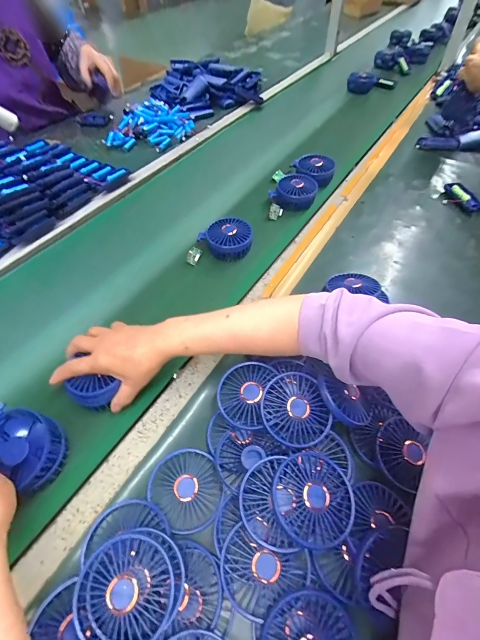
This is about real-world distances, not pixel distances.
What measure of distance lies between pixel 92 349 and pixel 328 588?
37.0 cm

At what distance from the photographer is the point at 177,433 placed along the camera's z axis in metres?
0.426

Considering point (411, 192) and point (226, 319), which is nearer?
point (226, 319)

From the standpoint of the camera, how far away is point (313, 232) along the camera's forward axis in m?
0.634

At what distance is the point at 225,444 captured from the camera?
40.8cm

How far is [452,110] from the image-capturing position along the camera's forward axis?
86.6 cm

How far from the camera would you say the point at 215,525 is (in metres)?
0.361

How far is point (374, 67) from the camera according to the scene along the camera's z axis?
114.0 cm

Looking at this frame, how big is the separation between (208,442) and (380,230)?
524mm

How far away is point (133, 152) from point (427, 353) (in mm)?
830

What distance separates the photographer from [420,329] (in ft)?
0.945

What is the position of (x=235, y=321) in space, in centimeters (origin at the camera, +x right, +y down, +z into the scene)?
(-0.5, 0.1, 40.0)

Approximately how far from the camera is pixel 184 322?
410 millimetres

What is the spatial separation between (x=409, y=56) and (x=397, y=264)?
978mm

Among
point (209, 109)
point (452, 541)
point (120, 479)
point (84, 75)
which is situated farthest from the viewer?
point (209, 109)

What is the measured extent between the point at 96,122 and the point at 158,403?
0.807 m

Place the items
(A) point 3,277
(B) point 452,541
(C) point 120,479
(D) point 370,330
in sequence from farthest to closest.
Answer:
(A) point 3,277, (C) point 120,479, (D) point 370,330, (B) point 452,541

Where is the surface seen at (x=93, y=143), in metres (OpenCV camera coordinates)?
(-0.366, -0.440, 0.829)

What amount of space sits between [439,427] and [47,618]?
381mm

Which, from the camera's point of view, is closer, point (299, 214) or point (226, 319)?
point (226, 319)

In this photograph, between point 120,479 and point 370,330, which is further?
point 120,479

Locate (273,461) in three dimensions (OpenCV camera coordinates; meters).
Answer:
(0.037, 0.156, 0.369)

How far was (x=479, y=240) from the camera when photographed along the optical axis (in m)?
0.663
